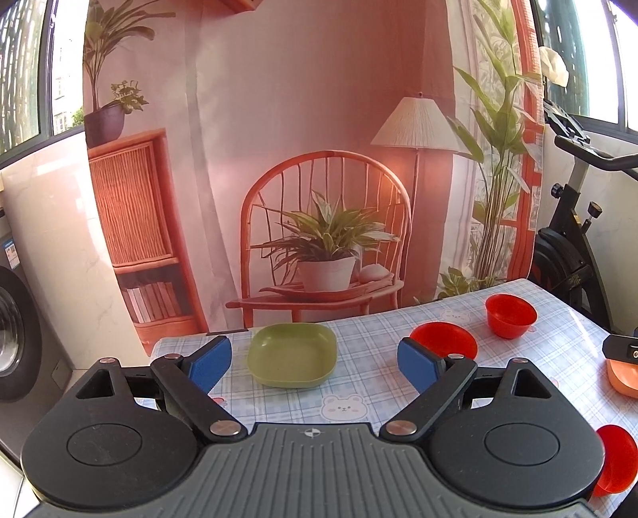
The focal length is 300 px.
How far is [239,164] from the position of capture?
534 mm

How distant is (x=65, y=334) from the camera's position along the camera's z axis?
90.3cm

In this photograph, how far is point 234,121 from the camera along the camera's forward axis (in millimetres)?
492

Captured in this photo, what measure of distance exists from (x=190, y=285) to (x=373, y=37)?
2.135ft

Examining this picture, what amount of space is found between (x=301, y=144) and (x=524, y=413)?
1.834 feet

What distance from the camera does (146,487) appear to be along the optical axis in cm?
3.7

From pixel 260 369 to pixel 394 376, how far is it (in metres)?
0.205

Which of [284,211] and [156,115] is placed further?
[284,211]

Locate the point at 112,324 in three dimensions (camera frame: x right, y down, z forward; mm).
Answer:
(-755, 211, 939)

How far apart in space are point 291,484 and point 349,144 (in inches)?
23.17

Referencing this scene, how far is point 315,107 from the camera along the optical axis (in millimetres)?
508

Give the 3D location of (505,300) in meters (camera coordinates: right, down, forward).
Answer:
(0.377, 0.064, 0.508)

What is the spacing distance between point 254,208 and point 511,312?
552 mm

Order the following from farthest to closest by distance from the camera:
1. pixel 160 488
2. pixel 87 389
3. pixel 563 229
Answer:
pixel 563 229 > pixel 87 389 > pixel 160 488

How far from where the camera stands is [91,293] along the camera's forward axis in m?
0.869

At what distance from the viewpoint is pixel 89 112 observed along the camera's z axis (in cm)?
40.6

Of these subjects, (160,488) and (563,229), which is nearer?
(160,488)

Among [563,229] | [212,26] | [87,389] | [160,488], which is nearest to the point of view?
[160,488]

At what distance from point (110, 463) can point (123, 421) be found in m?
0.015

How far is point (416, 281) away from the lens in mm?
761

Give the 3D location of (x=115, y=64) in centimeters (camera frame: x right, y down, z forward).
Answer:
(-37.6, -38.7, 37.5)

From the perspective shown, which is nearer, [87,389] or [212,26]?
[87,389]

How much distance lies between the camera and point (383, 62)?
482mm
